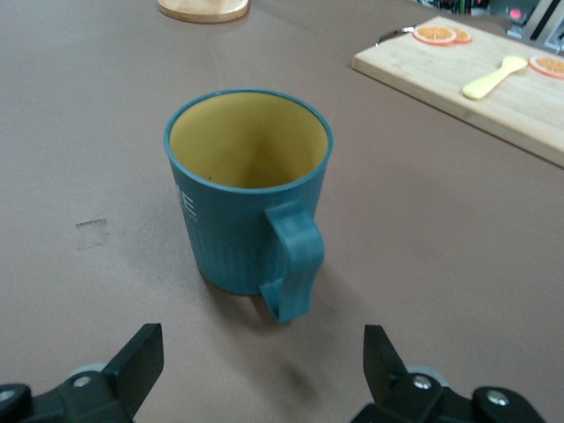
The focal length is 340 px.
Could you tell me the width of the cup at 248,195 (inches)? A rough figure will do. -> 3 inches.
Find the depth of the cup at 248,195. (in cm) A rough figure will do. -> 14 centimeters.
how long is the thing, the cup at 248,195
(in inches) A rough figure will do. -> 5 inches.
